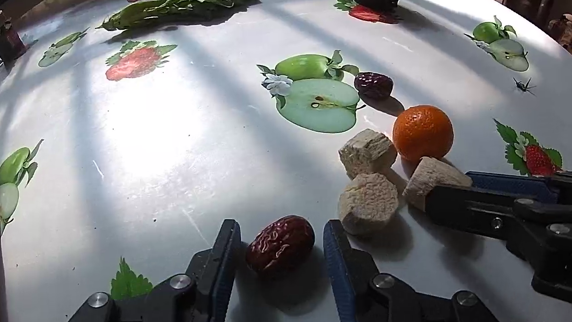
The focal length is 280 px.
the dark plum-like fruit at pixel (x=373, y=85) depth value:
17.8 centimeters
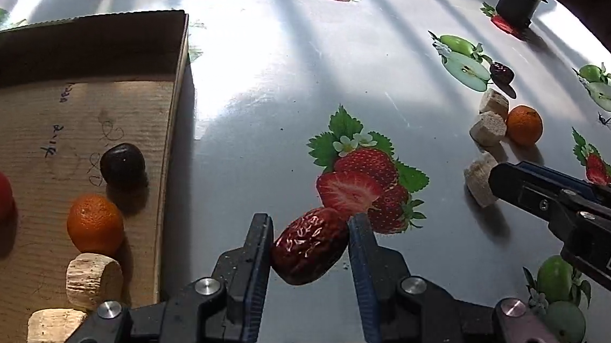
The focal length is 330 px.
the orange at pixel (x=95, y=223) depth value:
12.7 centimeters
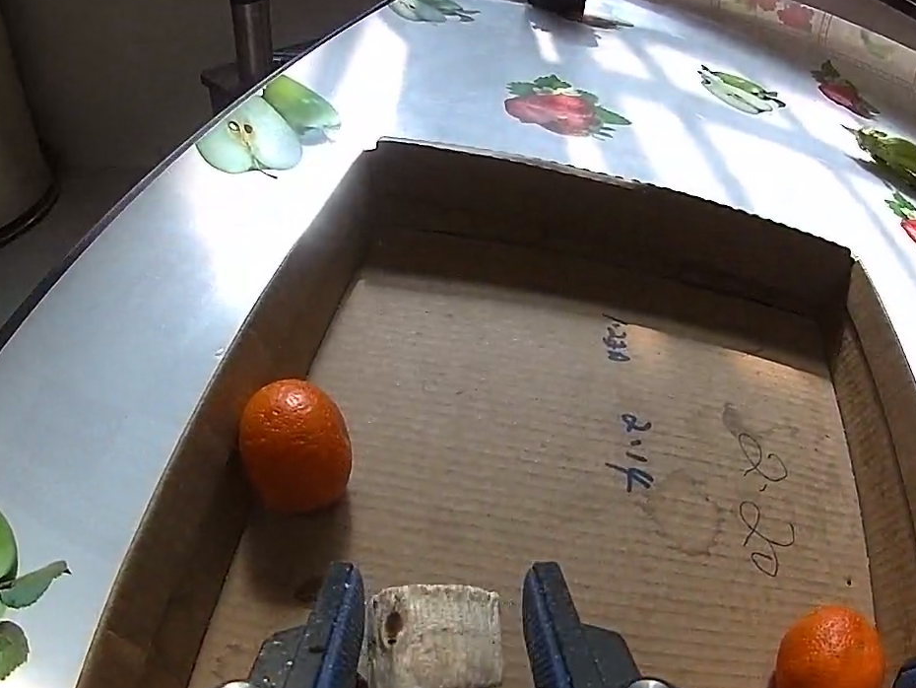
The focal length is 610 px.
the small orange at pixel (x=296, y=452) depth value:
14.1 centimeters
